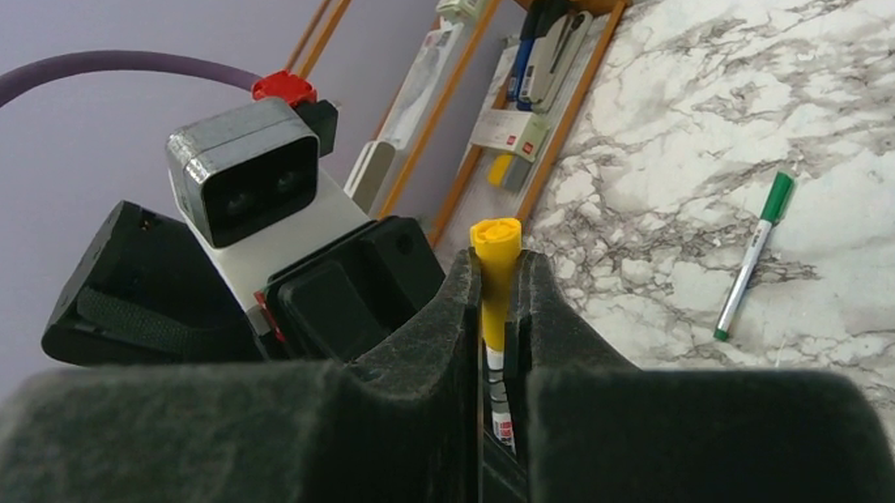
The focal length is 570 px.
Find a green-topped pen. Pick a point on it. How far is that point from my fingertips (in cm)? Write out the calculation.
Where the fingertips would meet: pixel (505, 263), depth ≈ 14.9 cm
Green-topped pen: pixel (783, 183), depth ≈ 44.5 cm
Forward = object depth − fingertip depth = 44.5 − 14.9 = 29.6 cm
Right of the fingertips ≈ 20.5 cm
Down from the fingertips ≈ -2.6 cm
Distance = √(forward² + right² + down²) = √(29.6² + 20.5² + (-2.6)²) = 36.1 cm
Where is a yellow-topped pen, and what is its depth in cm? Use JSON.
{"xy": [494, 234], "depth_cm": 13.6}
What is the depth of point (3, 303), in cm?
56.8
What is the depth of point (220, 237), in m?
0.191
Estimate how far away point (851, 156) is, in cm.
42.3
